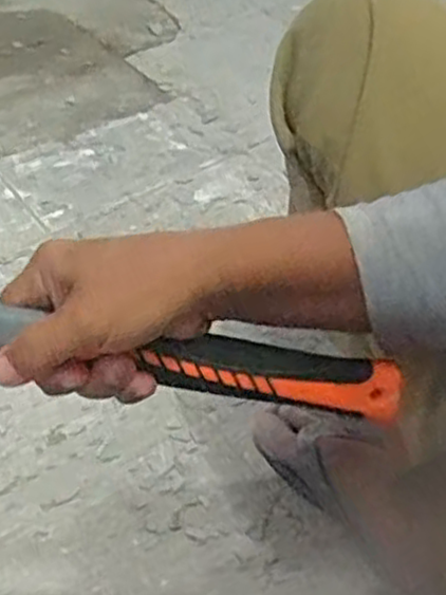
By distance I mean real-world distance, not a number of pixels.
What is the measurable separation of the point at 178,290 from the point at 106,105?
800 millimetres

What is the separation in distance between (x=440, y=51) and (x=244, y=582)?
438mm

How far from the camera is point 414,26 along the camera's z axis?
0.520m

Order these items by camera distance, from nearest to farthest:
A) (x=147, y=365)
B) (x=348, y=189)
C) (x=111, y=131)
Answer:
(x=147, y=365) < (x=348, y=189) < (x=111, y=131)

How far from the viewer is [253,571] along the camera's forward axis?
659 millimetres

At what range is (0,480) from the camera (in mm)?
693

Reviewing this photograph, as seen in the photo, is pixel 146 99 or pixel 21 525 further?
pixel 146 99

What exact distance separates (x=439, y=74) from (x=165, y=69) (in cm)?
74.8

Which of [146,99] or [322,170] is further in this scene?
[146,99]

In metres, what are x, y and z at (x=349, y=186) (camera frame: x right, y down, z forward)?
(0.083, -0.073, 0.505)

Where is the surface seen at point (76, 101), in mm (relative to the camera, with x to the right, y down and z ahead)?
(-220, -293, 1117)

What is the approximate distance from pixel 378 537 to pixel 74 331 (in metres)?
0.410

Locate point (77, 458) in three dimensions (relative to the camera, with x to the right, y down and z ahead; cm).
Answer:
(-13.3, 14.6, 71.4)

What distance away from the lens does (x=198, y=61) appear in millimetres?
1213

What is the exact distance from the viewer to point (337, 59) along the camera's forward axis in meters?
0.525

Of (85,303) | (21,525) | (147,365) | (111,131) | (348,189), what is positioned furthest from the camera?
(111,131)

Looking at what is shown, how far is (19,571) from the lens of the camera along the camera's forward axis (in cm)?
64.1

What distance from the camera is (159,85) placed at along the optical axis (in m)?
1.163

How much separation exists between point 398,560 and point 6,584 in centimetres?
32.0

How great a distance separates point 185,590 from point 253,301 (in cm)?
32.9

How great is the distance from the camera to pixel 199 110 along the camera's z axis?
1.120 metres

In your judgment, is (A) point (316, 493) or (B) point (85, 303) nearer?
(B) point (85, 303)

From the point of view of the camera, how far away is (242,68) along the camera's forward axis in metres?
1.198
